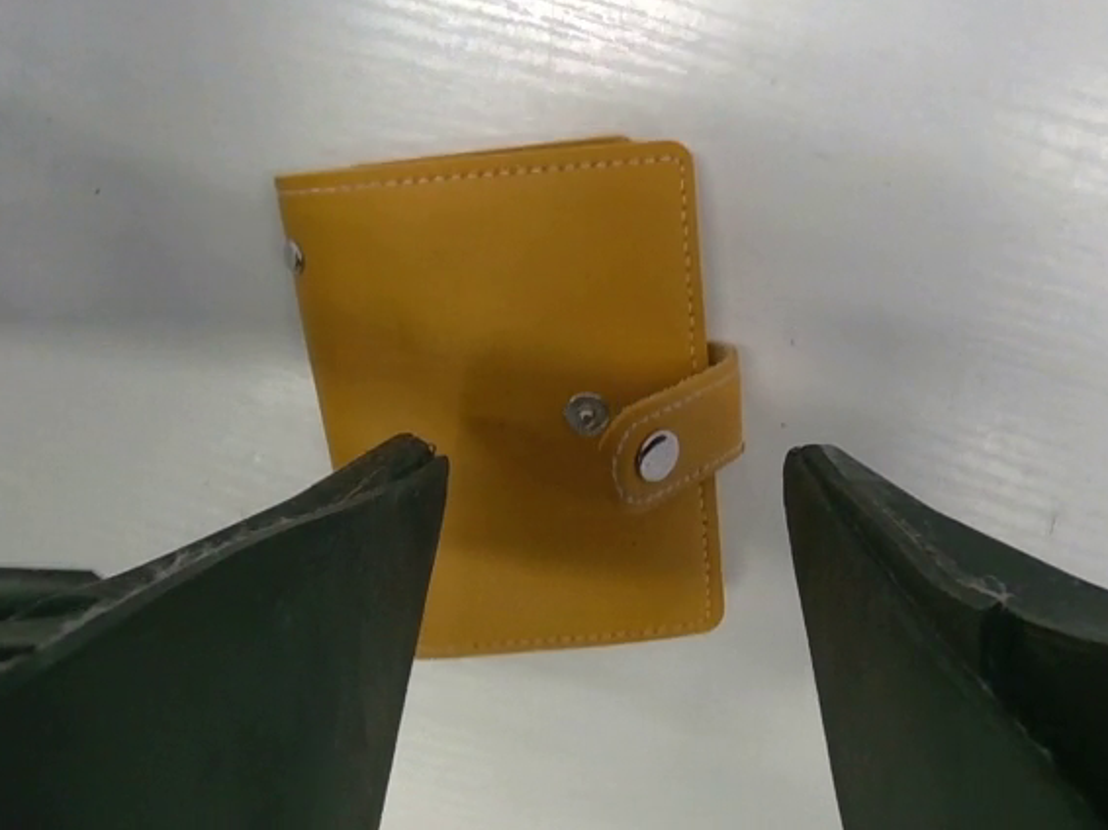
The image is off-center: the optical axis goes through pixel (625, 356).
- From the gripper camera's point of view, where exactly is the shiny metal snap? Please answer with x, y, z in meters using the axes x right, y up, z backward.
= (0.006, -0.019, -0.160)
